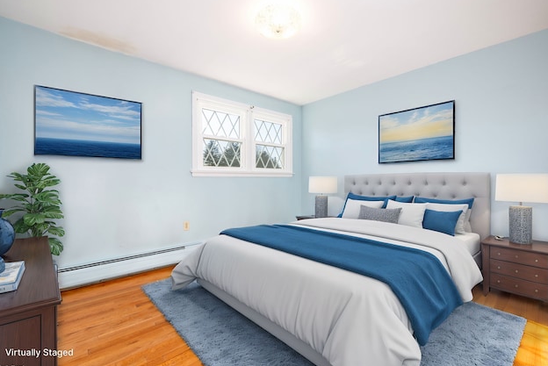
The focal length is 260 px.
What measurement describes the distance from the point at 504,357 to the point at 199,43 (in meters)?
3.40

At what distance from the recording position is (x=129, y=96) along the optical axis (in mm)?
2935

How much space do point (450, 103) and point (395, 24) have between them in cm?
125

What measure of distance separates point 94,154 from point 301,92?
289cm

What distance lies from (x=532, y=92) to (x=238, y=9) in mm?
2826

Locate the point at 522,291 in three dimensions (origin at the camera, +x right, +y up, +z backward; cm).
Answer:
(210, -92, -222)

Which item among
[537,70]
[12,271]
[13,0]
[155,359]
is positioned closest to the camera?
[12,271]

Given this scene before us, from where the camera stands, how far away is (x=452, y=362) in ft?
4.88

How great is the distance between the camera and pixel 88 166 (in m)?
2.69

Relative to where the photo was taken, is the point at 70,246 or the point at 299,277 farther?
the point at 70,246

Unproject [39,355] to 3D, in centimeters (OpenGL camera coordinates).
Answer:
(-90, -67, -101)

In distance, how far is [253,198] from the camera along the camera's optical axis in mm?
4098

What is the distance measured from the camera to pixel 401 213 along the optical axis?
2.76 metres

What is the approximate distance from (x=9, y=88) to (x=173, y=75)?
152 cm

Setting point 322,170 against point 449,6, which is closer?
point 449,6

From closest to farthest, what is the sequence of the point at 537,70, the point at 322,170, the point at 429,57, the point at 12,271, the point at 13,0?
the point at 12,271 < the point at 13,0 < the point at 537,70 < the point at 429,57 < the point at 322,170

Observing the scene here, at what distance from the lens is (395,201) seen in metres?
3.04

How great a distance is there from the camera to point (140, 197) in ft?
9.91

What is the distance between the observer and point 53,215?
2.21m

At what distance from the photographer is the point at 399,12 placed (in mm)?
2163

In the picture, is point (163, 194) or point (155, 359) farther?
point (163, 194)

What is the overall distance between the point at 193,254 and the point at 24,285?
1.25 meters

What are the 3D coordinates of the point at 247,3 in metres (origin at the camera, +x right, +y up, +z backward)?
(-0.21, 1.41, -2.06)
